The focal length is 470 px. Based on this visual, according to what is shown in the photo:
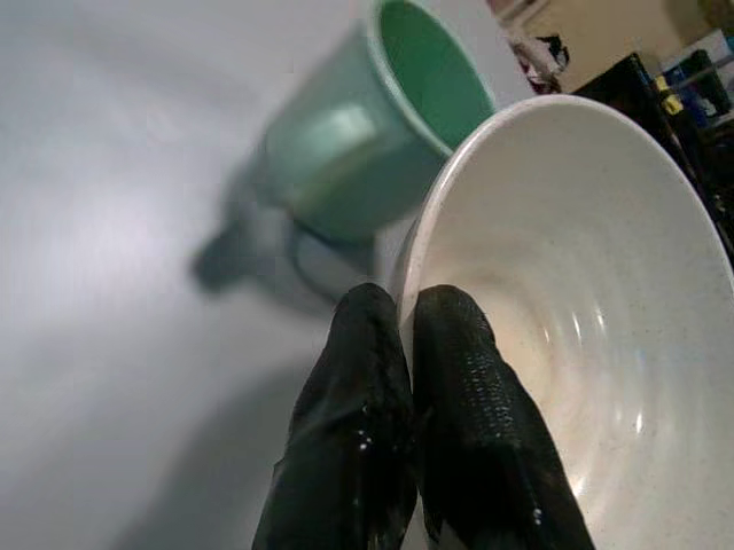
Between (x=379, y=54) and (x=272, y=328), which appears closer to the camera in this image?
(x=379, y=54)

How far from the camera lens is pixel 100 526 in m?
0.13

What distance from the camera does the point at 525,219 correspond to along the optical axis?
0.16 meters

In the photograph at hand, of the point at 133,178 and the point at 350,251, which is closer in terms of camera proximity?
the point at 133,178

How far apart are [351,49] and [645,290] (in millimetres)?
138

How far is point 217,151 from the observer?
7.93 inches

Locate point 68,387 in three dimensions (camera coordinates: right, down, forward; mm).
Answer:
(-85, 34, 132)

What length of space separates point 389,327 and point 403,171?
103mm

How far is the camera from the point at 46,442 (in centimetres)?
12.4

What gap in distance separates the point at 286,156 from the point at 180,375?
9.5 cm

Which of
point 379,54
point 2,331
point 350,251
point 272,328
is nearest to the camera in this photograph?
point 2,331

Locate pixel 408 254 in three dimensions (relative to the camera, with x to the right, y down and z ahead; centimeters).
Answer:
(0.8, -0.3, 8.9)

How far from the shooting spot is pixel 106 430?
0.441 ft

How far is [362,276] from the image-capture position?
0.768 feet

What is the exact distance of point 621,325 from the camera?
176 mm

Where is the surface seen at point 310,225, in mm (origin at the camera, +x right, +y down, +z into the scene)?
(-27, -21, 218)

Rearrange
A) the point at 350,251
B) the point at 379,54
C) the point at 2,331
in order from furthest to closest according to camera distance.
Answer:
the point at 350,251 → the point at 379,54 → the point at 2,331

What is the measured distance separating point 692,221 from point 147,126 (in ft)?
0.67

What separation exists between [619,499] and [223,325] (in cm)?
15.3

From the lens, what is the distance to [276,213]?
8.28 inches

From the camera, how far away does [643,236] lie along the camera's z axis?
0.17 metres

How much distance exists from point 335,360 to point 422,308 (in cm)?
2.1

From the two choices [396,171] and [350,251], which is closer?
[396,171]
